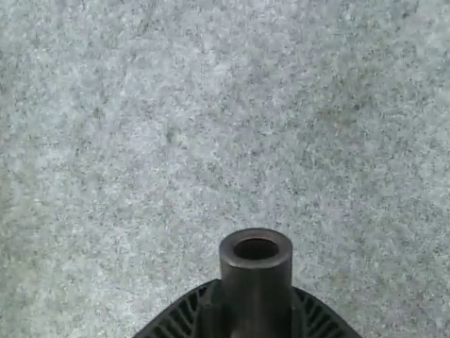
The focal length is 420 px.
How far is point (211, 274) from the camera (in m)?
0.245
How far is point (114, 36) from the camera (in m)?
0.259
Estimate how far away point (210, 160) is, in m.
0.247
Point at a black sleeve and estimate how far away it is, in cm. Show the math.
Pixel: (255, 284)
Edges: (224, 299), (291, 297)
Size in the image = √((291 − 224)² + (299 − 297)²) = 67 px
Real size ≈ 1.9 cm
Distance = focal length × real size / size in the image = 420 × 1.9 / 67 = 11.9 cm
